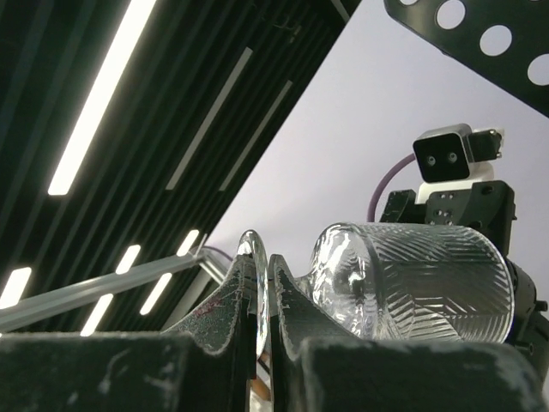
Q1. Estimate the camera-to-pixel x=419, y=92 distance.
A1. The depth is 75.8 centimetres.

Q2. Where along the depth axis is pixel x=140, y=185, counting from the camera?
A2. Somewhere near 243.7 centimetres.

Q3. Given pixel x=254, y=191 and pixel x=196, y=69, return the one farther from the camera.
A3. Pixel x=196, y=69, by depth.

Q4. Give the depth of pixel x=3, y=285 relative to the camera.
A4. Roughly 207.1 centimetres.

